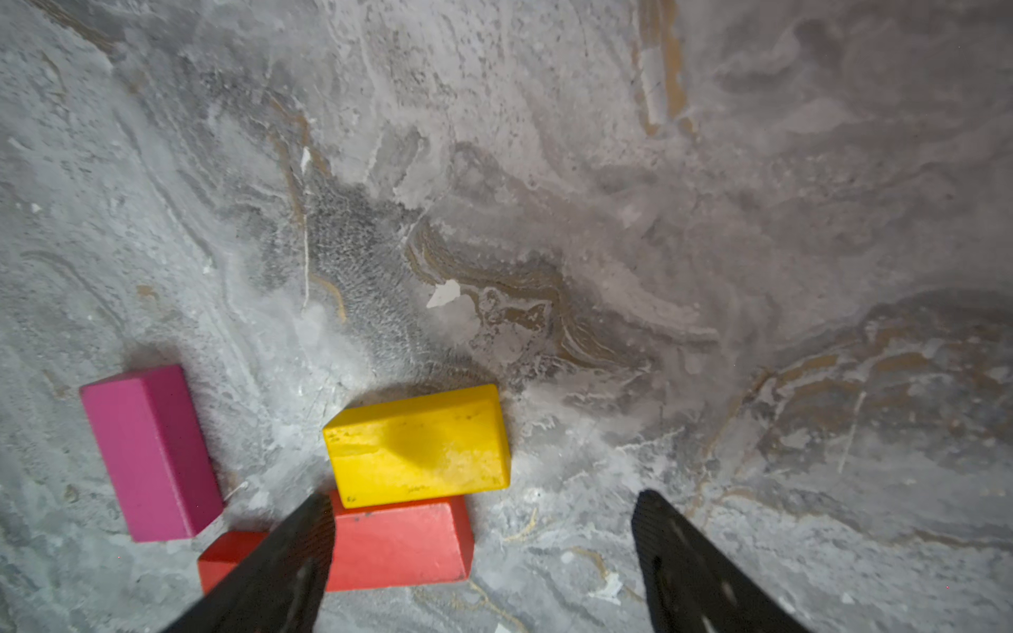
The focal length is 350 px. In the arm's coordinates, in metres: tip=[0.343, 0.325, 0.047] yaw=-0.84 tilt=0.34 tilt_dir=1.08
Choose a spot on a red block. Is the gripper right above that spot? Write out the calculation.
Red block: at (233, 546)
Where the gripper would land: (495, 478)
Gap right in the picture ≈ -0.103 m
Gap up in the picture ≈ -0.042 m
Picture right, in the arm's axes = (cos(yaw), sin(yaw)) = (cos(-0.84), sin(-0.84)) = (0.667, -0.745)
Picture up, in the arm's axes = (-sin(yaw), cos(yaw)) = (0.745, 0.667)
Move = gap right × picture right + gap up × picture up = -0.103 × (0.667, -0.745) + (-0.042) × (0.745, 0.667) = (-0.100, 0.049) m
Target = tip + move = (0.343, 0.325) + (-0.100, 0.049) = (0.243, 0.374) m
Distance to move = √((-0.100)² + 0.049²) = 0.111 m
Lined up (within 0.02 m)? 0.111 ≥ 0.02, so no
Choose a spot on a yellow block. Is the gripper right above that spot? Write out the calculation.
Yellow block: at (423, 447)
Where the gripper would land: (495, 478)
Gap right in the picture ≈ -0.023 m
Gap up in the picture ≈ 0.009 m
Picture right, in the arm's axes = (cos(yaw), sin(yaw)) = (cos(-0.84), sin(-0.84)) = (0.667, -0.745)
Picture up, in the arm's axes = (-sin(yaw), cos(yaw)) = (0.745, 0.667)
Move = gap right × picture right + gap up × picture up = -0.023 × (0.667, -0.745) + 0.009 × (0.745, 0.667) = (-0.009, 0.023) m
Target = tip + move = (0.343, 0.325) + (-0.009, 0.023) = (0.334, 0.348) m
Distance to move = √((-0.009)² + 0.023²) = 0.025 m
Lined up (within 0.02 m)? 0.025 ≥ 0.02, so no
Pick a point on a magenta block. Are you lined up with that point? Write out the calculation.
Magenta block: at (139, 407)
Where the gripper would land: (495, 478)
Gap right in the picture ≈ -0.125 m
Gap up in the picture ≈ 0.014 m
Picture right, in the arm's axes = (cos(yaw), sin(yaw)) = (cos(-0.84), sin(-0.84)) = (0.667, -0.745)
Picture up, in the arm's axes = (-sin(yaw), cos(yaw)) = (0.745, 0.667)
Move = gap right × picture right + gap up × picture up = -0.125 × (0.667, -0.745) + 0.014 × (0.745, 0.667) = (-0.073, 0.102) m
Target = tip + move = (0.343, 0.325) + (-0.073, 0.102) = (0.270, 0.427) m
Distance to move = √((-0.073)² + 0.102²) = 0.125 m
Lined up (within 0.02 m)? 0.125 ≥ 0.02, so no
